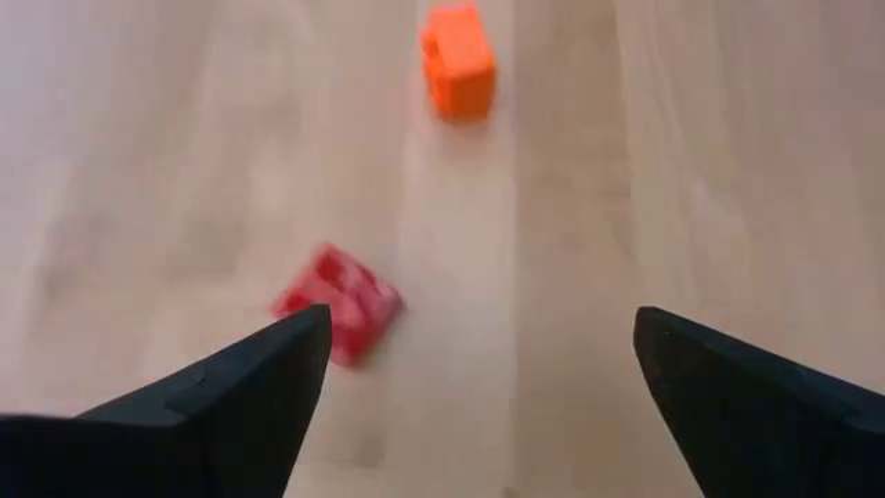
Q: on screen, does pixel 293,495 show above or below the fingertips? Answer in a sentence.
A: In the image, pixel 293,495 is below the fingertips.
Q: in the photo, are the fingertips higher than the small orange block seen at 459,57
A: No.
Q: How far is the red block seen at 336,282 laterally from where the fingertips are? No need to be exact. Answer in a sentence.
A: I need to move sideways to line up with the red block seen at 336,282, and the move is 0.05 m left.
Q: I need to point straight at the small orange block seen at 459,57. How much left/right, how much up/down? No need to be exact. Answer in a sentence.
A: Relative to where the gripper currently aims, the small orange block seen at 459,57 lies 0.01 m left and 0.07 m up.
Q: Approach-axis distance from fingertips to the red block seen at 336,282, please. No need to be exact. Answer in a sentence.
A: Projected onto the approach axis, the distance from the fingertips to the red block seen at 336,282 comes to 0.04 m.
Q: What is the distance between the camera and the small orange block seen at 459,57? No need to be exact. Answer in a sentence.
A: The estimated depth of the small orange block seen at 459,57 from the camera is 0.17 m.
